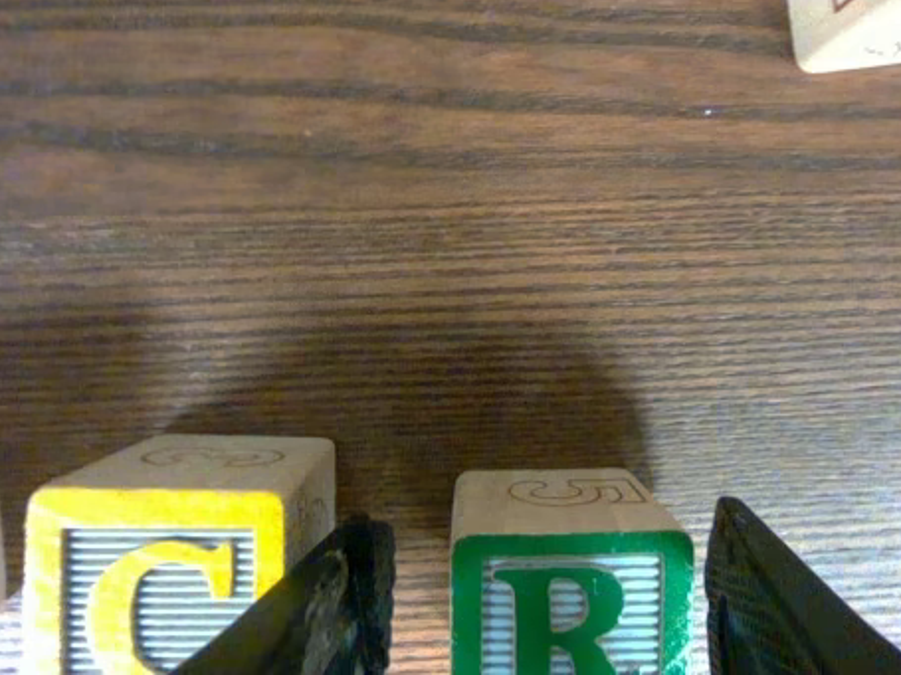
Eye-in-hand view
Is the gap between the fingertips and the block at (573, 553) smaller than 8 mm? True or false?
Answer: False
